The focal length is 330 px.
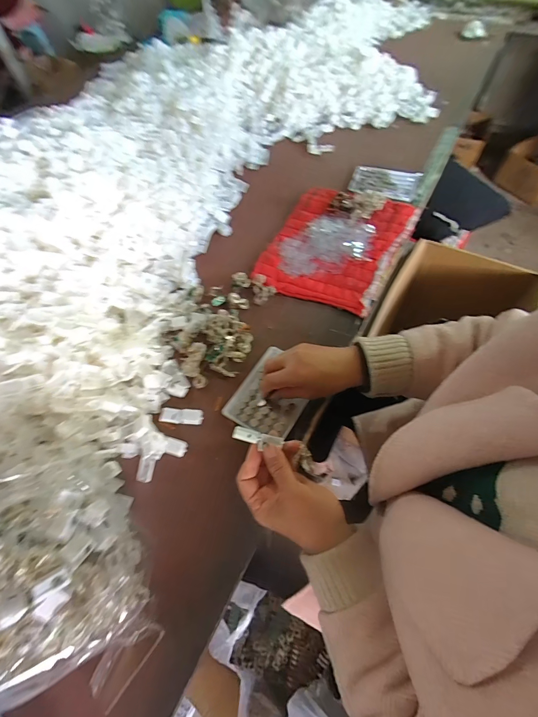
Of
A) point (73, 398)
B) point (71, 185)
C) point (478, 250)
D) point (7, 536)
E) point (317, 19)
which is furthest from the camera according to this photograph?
point (478, 250)

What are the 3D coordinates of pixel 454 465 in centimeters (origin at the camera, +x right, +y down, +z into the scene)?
(14.7, 8.5, 26.1)

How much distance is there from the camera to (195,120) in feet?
2.332

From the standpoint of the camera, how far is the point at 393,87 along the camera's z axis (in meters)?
0.898

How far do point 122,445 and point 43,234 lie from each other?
1.090 ft

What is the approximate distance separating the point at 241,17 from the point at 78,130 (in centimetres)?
107.8

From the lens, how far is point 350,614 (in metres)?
0.310

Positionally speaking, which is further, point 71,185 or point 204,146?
point 204,146

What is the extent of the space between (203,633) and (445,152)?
0.984m

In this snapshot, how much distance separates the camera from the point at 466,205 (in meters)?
1.060

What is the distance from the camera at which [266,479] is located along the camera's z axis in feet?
1.174

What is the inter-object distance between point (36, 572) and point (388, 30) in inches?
70.75

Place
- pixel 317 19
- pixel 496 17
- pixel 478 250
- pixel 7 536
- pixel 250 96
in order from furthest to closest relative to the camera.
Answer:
pixel 478 250 > pixel 496 17 > pixel 317 19 > pixel 250 96 > pixel 7 536

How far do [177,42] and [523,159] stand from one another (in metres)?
1.761

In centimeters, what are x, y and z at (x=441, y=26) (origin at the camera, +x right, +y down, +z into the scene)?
(62.9, -121.3, 120.4)

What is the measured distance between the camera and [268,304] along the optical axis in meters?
0.560

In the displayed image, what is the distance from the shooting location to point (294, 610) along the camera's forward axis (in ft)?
1.610

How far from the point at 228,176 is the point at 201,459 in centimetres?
62.2

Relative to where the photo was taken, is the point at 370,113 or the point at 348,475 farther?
the point at 348,475

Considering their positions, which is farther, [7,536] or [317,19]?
[317,19]

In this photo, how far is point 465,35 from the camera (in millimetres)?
1161

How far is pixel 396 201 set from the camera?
2.249 feet

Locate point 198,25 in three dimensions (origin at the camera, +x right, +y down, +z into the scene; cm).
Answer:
(-24.4, -115.6, 114.4)
